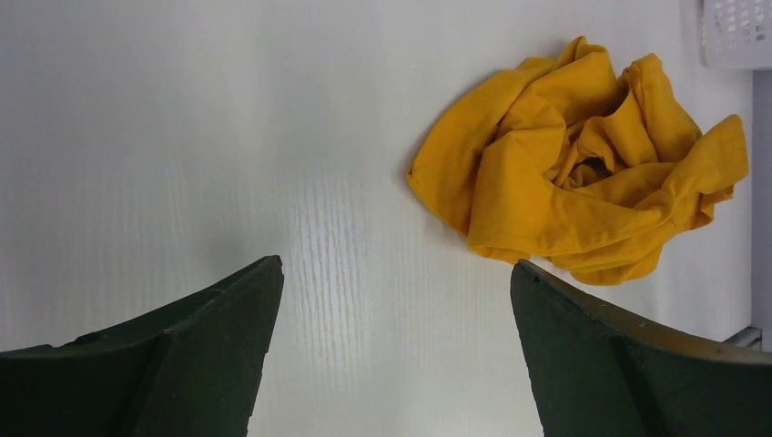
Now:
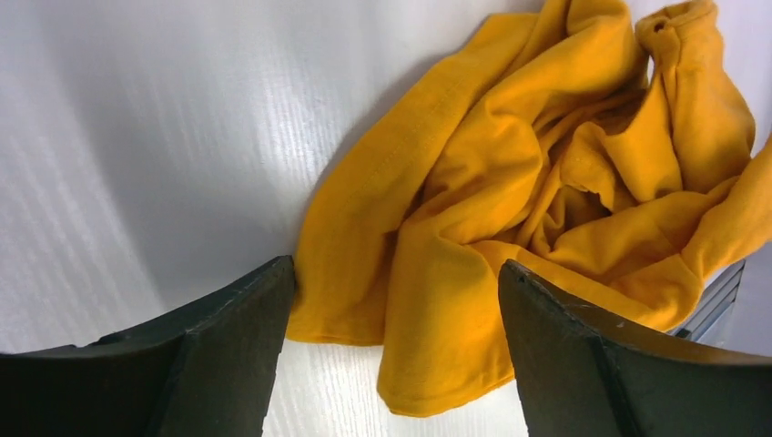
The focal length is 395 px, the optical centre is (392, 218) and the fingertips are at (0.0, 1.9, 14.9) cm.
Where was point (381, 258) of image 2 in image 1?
[471, 168]
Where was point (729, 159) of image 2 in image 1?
[686, 144]
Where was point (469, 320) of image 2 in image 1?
[528, 208]
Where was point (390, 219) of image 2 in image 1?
[478, 142]
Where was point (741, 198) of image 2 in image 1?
[695, 154]
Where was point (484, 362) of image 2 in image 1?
[537, 237]
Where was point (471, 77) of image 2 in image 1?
[522, 76]
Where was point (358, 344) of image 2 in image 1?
[454, 226]
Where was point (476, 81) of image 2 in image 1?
[526, 78]
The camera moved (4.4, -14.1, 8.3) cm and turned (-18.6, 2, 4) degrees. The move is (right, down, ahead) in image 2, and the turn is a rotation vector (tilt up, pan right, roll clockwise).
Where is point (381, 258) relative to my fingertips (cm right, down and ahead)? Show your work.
Match in image 1: (471, 168)
Lens distortion: small
Without the rotation = (471, 168) rotated by (18.6, -2, -4) degrees = (455, 22)
Disparity in y = 22 - 258 = -236 px
Pixels from centre = 22 - 218 = -196 px
Depth = (focal length * move down - pixels from centre * move ahead) / disparity = (395 * (-14.1) - (-196) * 8.3) / (-236) = (-5569.5 - (-1626.8)) / (-236) = -3942.7 / (-236) = 16.7 cm
Right of the camera = (x - centre x) * depth / focal length = (381 - 392) * 16.7 / 395 = -0.5 cm
Down from the camera = (y - centre y) * depth / focal length = (258 - 218) * 16.7 / 395 = 1.7 cm
From the fingertips = (right, down, depth) - fingertips = (-0.5, 1.7, 16.7) - (0.0, 1.9, 14.9) = (-0.5, -0.2, 1.8) cm
Between the fingers? maybe
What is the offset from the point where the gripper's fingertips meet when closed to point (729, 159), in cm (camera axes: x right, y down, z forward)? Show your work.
Match in image 1: (686, 144)
Lens distortion: small
Without the rotation = (686, 144) rotated by (18.6, -2, -4) degrees = (691, -22)
Disparity in y = -22 - 159 = -181 px
Pixels from centre = -22 - 218 = -240 px
Depth = (focal length * move down - pixels from centre * move ahead) / disparity = (395 * (-14.1) - (-240) * 8.3) / (-181) = (-5569.5 - (-1992)) / (-181) = -3577.5 / (-181) = 19.8 cm
Right of the camera ~ 17.2 cm
Down from the camera ~ -3.0 cm
From the fingertips = (right, down, depth) - fingertips = (17.2, -3.0, 19.8) - (0.0, 1.9, 14.9) = (17.2, -4.9, 4.9) cm
Between the fingers? no
